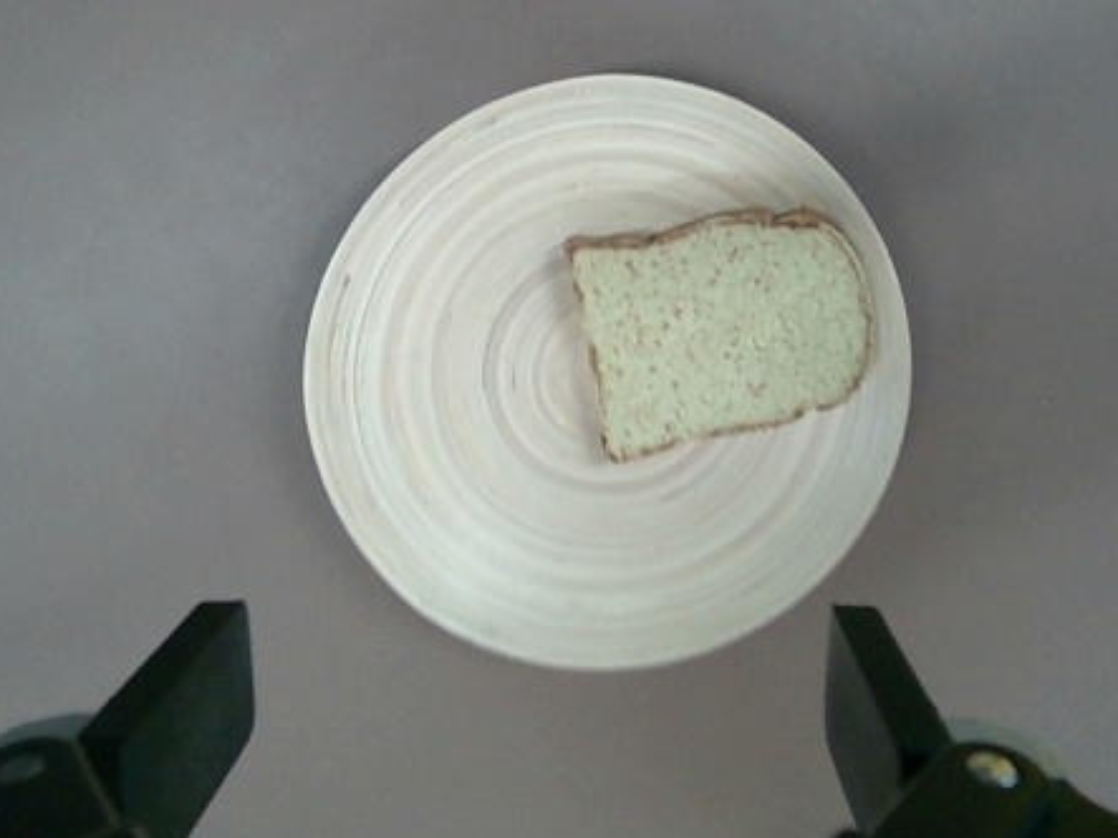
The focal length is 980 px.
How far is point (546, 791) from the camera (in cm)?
56.0
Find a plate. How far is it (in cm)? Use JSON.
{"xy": [551, 554], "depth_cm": 51.2}
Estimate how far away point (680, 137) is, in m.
0.48
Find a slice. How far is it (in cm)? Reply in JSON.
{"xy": [725, 321], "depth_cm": 48.3}
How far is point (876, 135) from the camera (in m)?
0.52
